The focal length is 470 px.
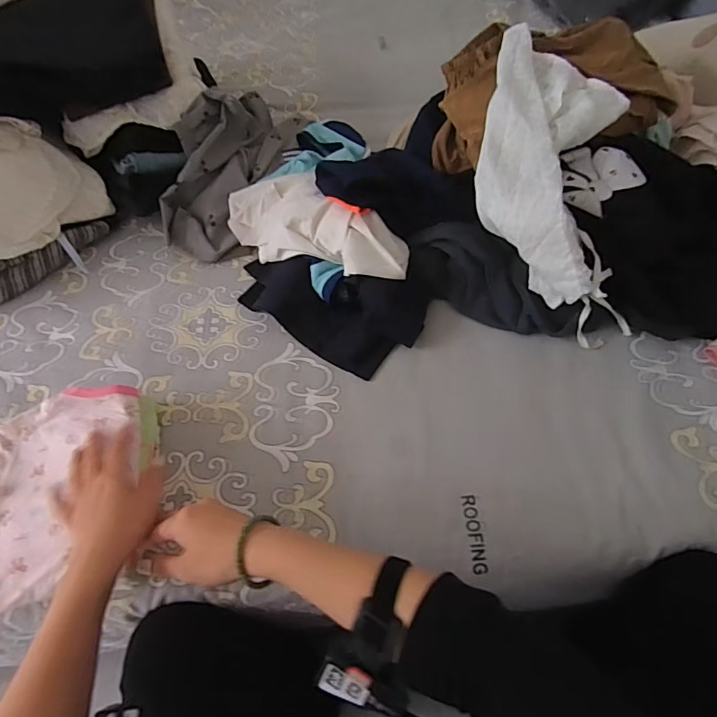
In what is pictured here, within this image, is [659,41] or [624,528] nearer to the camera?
[624,528]

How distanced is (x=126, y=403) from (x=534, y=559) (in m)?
0.506

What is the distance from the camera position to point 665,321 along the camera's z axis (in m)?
0.661

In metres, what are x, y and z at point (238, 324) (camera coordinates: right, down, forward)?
(-0.183, -0.054, 0.723)

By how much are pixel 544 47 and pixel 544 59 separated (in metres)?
0.057

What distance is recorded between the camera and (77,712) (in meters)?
0.390

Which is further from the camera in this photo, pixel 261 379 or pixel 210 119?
pixel 210 119

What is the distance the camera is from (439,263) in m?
0.705

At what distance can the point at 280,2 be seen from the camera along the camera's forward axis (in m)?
1.213

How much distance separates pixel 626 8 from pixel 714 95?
1.175ft

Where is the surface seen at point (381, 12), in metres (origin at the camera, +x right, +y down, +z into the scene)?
(0.059, -0.885, 1.159)

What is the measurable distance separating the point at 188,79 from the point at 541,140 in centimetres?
60.8

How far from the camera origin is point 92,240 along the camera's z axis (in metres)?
0.802

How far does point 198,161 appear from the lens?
0.786 meters

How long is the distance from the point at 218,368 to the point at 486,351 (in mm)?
382

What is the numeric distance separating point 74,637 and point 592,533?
0.516 metres

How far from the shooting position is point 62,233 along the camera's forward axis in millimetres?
765

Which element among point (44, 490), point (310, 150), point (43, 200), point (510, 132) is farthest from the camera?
point (310, 150)

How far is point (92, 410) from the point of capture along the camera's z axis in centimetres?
57.6

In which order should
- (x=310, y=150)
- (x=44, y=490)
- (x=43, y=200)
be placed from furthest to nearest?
(x=310, y=150) → (x=43, y=200) → (x=44, y=490)

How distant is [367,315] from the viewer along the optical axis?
67.7 cm

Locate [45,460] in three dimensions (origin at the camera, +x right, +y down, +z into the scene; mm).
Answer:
(-367, 117, 568)

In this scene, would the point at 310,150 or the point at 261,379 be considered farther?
the point at 310,150
